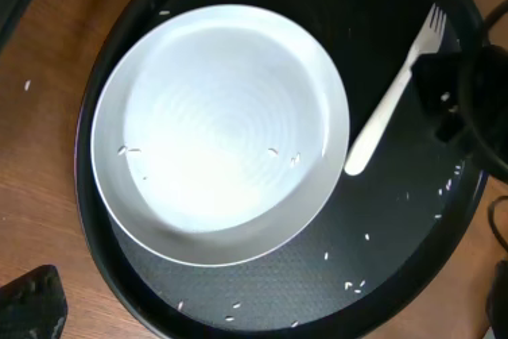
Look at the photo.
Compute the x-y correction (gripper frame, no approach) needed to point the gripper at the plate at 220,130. Left 1.8in; down 2.7in.
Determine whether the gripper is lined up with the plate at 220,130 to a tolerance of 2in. Nope.
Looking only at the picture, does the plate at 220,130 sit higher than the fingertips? Yep.
